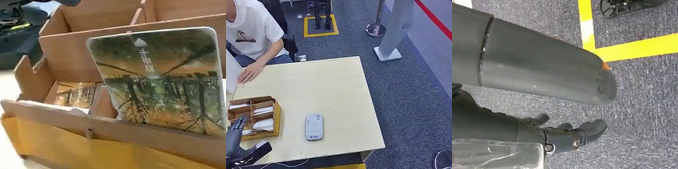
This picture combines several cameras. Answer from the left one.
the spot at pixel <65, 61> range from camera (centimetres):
24.0
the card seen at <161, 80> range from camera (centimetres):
11.2
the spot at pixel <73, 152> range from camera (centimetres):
18.2
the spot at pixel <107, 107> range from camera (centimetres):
16.5
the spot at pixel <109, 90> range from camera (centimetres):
13.2
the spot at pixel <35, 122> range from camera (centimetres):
18.9
